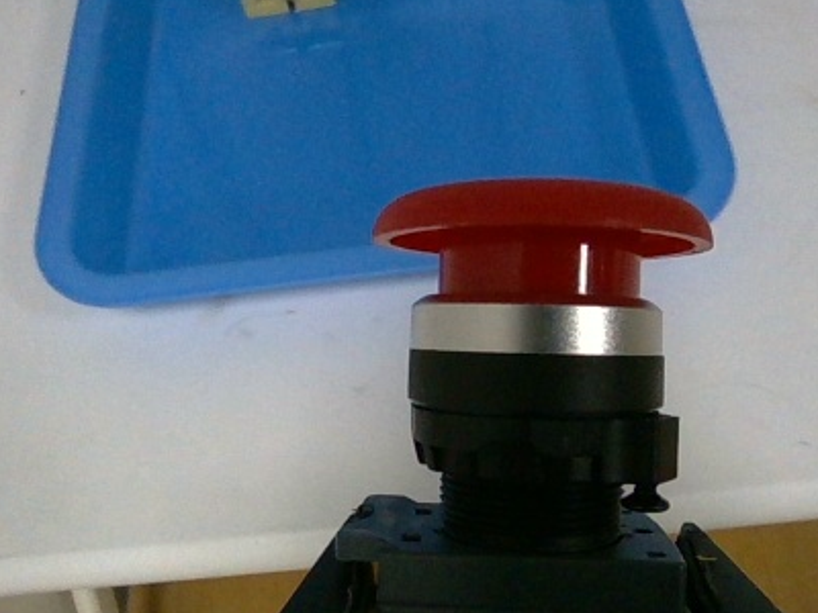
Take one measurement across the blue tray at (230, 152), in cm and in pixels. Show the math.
Physical size ≈ 27.4 cm
Opposite edges: (66, 74), (704, 74)
Size in the image = 704 - 66 = 638 px
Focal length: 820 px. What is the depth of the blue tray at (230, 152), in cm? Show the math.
Depth = focal length · physical size / size in the image = 820 · 27.4 / 638 = 35.2 cm
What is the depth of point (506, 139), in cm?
35.8
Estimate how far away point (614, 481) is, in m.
0.081
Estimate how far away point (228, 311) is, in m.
0.329
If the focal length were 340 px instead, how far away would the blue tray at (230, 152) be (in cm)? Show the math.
Depth = focal length · physical size / size in the image = 340 · 27.4 / 638 = 14.6 cm
